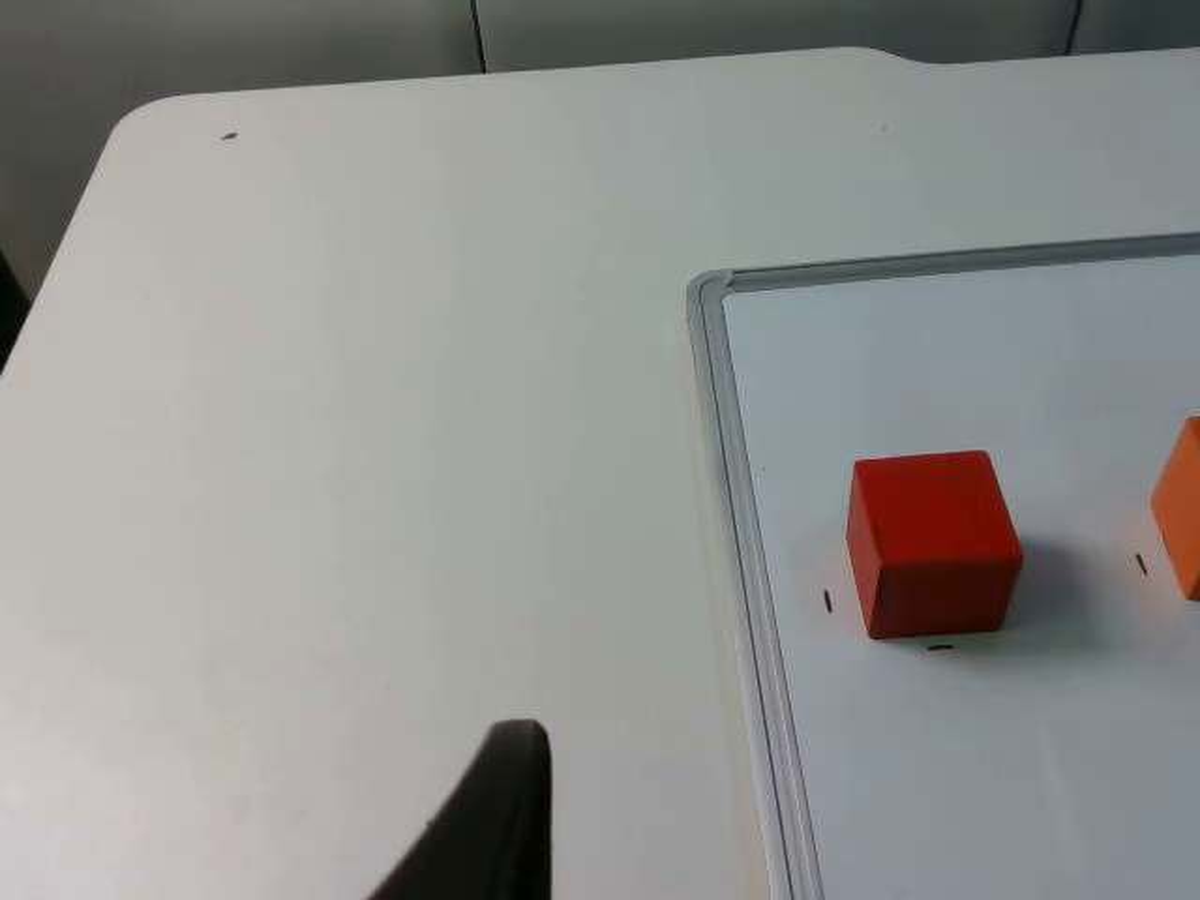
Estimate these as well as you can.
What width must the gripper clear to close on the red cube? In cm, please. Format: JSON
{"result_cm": 6.4}

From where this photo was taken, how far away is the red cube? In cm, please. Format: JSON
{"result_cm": 41.0}

